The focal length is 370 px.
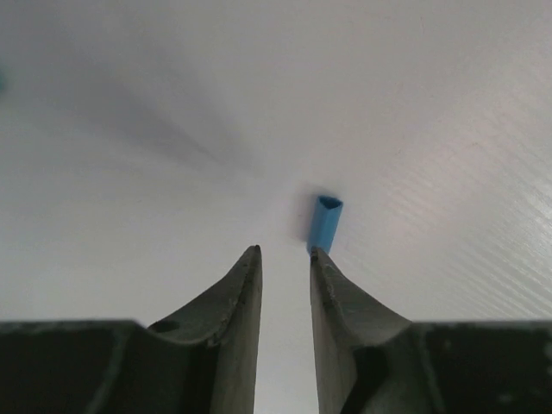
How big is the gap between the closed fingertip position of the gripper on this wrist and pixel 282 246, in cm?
4.6

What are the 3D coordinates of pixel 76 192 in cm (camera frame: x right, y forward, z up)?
(-10.4, 19.6, 0.7)

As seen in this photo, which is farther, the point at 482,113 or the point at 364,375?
the point at 482,113

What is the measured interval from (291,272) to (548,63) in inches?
5.81

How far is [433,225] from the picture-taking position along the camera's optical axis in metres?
0.177

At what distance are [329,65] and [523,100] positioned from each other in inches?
3.07

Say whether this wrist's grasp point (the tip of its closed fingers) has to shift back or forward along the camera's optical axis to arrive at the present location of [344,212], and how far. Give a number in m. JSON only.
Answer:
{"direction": "forward", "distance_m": 0.031}

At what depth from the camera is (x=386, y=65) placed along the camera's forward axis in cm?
14.3

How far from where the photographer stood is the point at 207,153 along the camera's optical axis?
0.174m

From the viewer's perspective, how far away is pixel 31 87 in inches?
6.65

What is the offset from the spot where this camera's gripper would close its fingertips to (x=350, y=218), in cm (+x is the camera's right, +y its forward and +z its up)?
(3.3, 3.2, 1.2)

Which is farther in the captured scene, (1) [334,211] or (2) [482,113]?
(1) [334,211]

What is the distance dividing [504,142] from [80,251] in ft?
0.738

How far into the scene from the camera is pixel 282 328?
0.228 metres

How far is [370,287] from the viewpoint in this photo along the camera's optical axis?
202 mm

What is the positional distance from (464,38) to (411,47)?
1.9 cm

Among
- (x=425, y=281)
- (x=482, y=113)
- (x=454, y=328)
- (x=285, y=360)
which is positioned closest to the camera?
(x=454, y=328)

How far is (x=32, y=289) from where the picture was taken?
0.240m

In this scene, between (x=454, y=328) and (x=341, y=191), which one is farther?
(x=341, y=191)

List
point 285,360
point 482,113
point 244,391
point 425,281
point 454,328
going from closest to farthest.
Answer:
1. point 454,328
2. point 244,391
3. point 482,113
4. point 425,281
5. point 285,360

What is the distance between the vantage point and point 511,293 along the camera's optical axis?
192 mm

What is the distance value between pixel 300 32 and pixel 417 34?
0.044 meters

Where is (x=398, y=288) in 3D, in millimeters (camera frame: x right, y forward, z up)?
(67, 200, -45)

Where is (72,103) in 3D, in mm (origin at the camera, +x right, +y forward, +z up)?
(-92, 170, 47)

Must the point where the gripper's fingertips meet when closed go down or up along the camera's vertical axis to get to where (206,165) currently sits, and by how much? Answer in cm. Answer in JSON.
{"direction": "up", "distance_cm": 3.8}

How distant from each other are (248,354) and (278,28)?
0.117m

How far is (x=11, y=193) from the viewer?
0.202 meters
